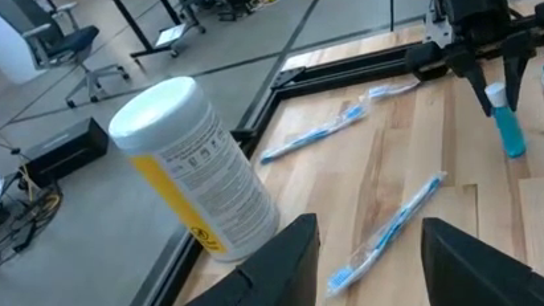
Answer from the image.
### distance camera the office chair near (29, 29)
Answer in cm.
418.1 cm

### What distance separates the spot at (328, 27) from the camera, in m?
3.340 m

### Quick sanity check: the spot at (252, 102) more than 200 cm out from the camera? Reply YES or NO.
YES

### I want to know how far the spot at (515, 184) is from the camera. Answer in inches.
17.2 in

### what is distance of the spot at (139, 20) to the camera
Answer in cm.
539.5 cm

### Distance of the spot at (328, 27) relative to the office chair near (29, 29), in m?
2.742 m

